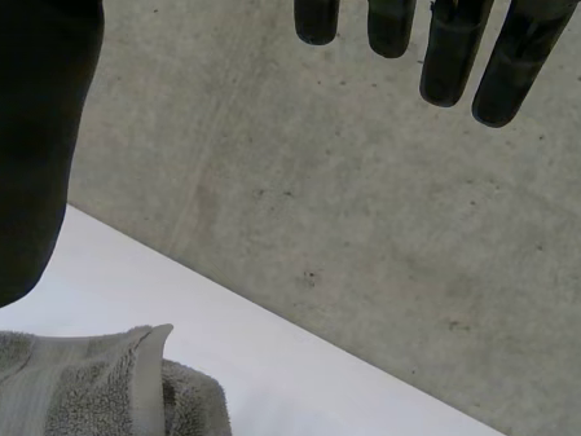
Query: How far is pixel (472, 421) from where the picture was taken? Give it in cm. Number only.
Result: 68
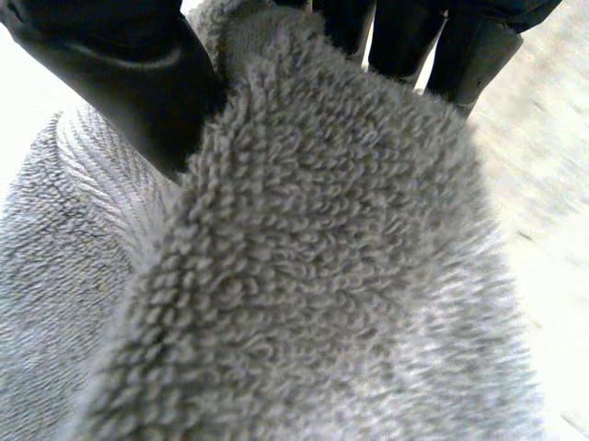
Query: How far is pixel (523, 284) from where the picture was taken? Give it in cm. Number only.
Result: 49
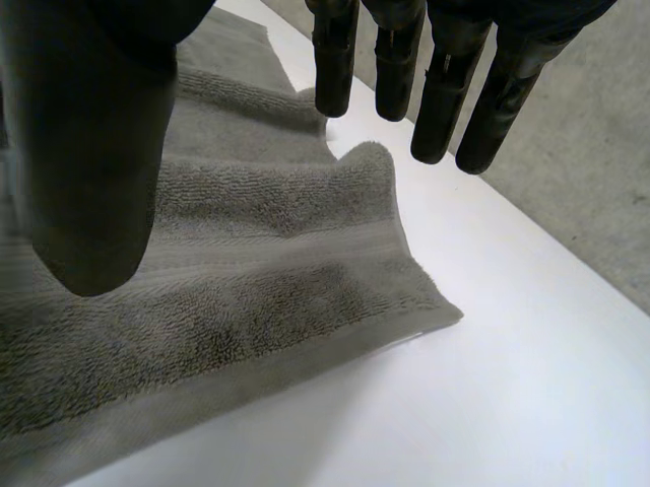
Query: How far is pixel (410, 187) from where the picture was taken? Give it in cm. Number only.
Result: 50
